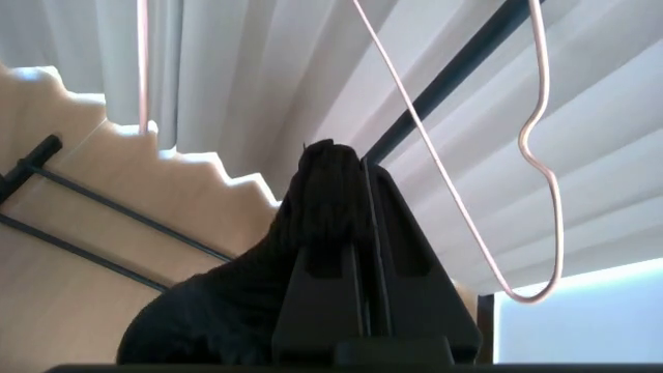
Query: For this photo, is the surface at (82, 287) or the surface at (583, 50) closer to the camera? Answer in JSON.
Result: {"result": "surface at (583, 50)"}
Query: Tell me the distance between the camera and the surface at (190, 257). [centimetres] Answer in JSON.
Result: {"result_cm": 109.8}
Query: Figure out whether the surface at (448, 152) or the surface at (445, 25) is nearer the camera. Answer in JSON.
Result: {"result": "surface at (445, 25)"}
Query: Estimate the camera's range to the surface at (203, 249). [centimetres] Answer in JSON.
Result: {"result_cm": 112.2}
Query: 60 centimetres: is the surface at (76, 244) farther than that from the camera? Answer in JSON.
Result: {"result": true}
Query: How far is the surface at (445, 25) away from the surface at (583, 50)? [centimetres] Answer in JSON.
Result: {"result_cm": 24.7}
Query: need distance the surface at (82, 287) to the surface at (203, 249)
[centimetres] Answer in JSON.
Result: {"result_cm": 34.1}
